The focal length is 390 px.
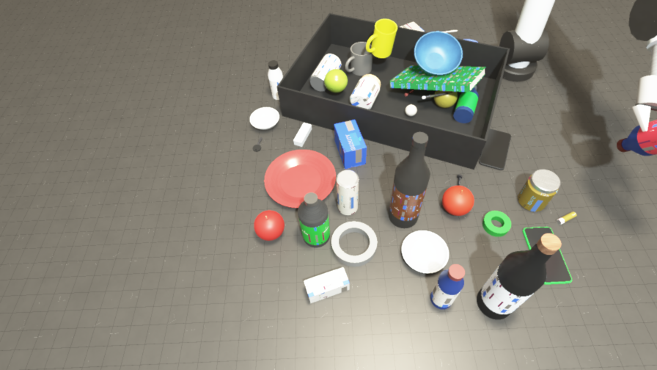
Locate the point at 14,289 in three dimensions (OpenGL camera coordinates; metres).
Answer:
(-0.760, -0.253, -0.938)

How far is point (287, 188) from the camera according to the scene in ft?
3.50

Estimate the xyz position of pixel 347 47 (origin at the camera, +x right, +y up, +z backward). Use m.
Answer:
(0.068, 0.502, -1.415)

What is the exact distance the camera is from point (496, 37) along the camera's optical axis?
1.41 metres

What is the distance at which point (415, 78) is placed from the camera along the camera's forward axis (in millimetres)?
1185

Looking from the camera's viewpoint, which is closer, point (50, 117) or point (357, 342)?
point (357, 342)

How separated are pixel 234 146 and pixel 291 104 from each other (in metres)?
0.21

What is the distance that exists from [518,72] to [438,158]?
44.2cm

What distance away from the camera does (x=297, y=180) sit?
3.543 feet

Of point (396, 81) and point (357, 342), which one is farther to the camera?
point (396, 81)

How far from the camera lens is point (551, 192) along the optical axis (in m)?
0.92

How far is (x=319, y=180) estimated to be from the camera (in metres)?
1.08

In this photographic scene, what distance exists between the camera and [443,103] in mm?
1182

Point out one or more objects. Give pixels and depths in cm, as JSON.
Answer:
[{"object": "mug", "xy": [382, 40], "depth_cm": 119.2}, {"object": "bottle", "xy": [314, 221], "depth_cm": 86.4}, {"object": "book", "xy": [439, 82], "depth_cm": 111.9}]

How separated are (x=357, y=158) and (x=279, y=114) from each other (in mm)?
327

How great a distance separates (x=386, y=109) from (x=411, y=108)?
87mm

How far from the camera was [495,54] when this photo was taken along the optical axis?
1.21 metres

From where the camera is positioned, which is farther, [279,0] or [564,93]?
[279,0]
